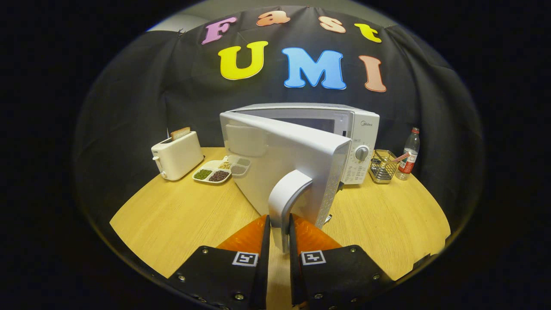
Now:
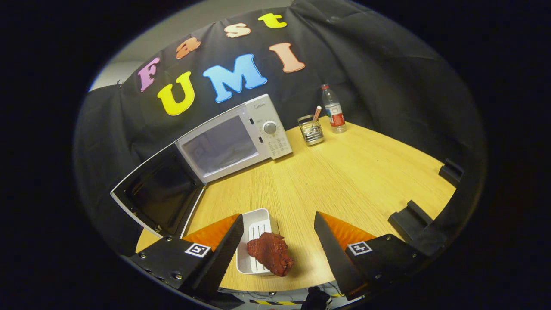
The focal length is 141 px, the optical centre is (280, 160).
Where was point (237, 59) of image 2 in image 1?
[324, 52]
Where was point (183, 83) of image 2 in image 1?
[254, 51]
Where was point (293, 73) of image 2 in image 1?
[373, 93]
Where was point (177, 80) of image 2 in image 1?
[249, 45]
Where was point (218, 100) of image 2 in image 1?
[287, 83]
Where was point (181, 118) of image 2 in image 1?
[235, 85]
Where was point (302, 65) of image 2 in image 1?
[384, 89]
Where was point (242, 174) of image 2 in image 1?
hidden
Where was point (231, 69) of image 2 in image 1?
[315, 59]
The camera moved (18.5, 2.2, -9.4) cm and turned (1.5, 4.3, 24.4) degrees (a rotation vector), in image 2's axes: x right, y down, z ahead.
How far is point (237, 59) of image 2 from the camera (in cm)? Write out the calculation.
Match in image 1: (324, 52)
Lens distortion: too large to triangulate
Depth by eye: about 64.5 cm
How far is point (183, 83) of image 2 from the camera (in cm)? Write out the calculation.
Match in image 1: (254, 51)
Lens distortion: too large to triangulate
Depth by eye: about 64.4 cm
